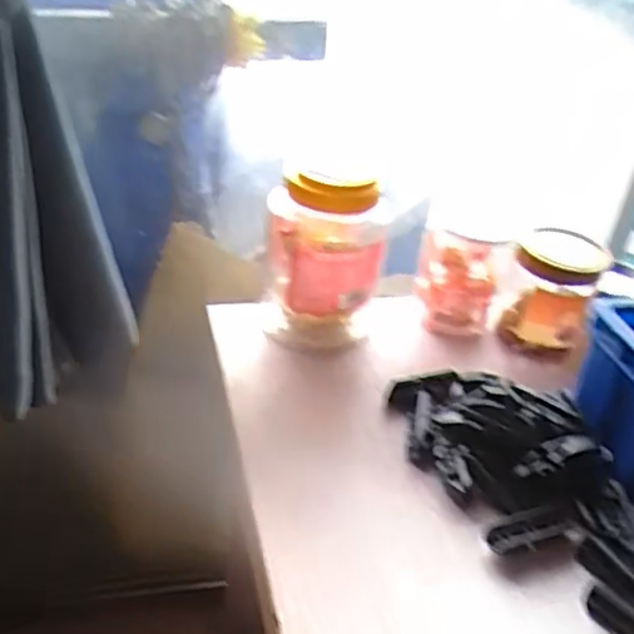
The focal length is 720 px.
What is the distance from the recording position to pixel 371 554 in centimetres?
54.3

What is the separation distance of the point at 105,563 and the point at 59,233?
2.466ft

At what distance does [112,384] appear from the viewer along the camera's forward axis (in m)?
1.180

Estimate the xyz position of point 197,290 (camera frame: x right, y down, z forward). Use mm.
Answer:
(-179, -40, 1073)

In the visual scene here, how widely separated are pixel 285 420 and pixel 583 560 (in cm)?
28.7

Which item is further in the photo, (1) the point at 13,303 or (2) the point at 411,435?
(1) the point at 13,303

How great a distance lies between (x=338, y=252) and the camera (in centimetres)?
64.1

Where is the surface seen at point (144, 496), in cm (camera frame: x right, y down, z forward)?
(-30.1, 31.4, 123.4)

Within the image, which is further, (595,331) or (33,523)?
(33,523)

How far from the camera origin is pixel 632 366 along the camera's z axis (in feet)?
1.748

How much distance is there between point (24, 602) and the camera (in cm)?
123.4

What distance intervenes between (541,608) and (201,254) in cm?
71.3

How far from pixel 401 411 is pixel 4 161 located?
1.350 feet

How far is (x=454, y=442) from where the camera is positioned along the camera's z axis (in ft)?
1.872

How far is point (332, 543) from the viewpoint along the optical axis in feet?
1.886

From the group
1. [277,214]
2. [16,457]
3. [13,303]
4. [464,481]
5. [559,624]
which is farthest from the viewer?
[16,457]

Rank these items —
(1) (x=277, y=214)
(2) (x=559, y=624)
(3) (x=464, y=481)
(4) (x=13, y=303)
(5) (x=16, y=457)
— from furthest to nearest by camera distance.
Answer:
(5) (x=16, y=457) > (4) (x=13, y=303) > (1) (x=277, y=214) > (3) (x=464, y=481) > (2) (x=559, y=624)

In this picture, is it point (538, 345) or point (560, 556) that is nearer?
point (560, 556)

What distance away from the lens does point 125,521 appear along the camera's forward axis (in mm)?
1246

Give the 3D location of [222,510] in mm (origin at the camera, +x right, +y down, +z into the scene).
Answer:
(-166, 340, 1242)

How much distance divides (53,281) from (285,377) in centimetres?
27.7

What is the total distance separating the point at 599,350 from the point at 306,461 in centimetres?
26.7

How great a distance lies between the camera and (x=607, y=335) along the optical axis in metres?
0.563
